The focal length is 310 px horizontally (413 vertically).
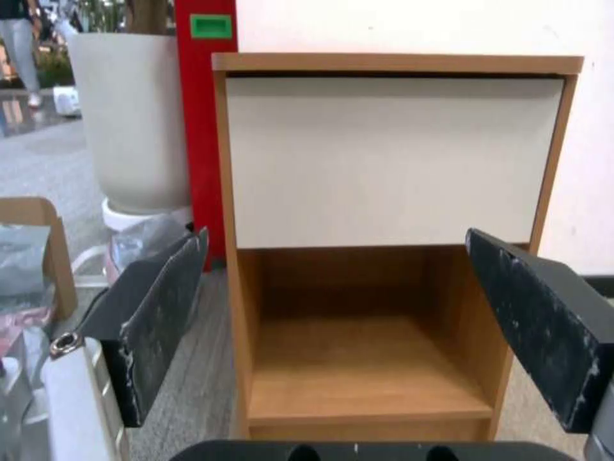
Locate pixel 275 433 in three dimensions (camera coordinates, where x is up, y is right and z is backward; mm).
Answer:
(-230, -49, -468)

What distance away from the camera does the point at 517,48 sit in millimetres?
663

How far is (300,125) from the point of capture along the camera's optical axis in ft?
1.108

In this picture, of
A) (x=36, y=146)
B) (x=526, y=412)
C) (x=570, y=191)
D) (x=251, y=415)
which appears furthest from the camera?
(x=36, y=146)

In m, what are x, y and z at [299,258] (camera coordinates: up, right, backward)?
(-0.051, -0.019, -0.716)

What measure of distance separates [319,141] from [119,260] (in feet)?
1.742

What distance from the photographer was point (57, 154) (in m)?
2.014

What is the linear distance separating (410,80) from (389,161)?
6.6 centimetres

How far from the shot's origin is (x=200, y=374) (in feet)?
2.014

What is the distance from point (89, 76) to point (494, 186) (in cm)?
96.9

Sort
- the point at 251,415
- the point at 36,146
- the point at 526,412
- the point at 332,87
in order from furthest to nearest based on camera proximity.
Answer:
the point at 36,146 → the point at 526,412 → the point at 251,415 → the point at 332,87

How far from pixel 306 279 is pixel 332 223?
0.367 m

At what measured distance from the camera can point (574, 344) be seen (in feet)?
0.242

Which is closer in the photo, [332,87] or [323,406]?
[332,87]

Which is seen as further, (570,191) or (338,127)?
(570,191)

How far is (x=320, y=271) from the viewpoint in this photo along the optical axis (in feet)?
2.381

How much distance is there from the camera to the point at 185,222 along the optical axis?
1008 millimetres

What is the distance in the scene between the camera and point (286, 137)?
34.1 cm

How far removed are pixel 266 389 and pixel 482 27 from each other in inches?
26.76

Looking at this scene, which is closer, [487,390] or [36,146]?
[487,390]

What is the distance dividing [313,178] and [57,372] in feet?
1.000

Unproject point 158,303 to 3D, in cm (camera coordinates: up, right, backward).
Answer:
(-1.6, -4.2, -8.8)

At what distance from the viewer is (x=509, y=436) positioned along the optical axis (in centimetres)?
54.0
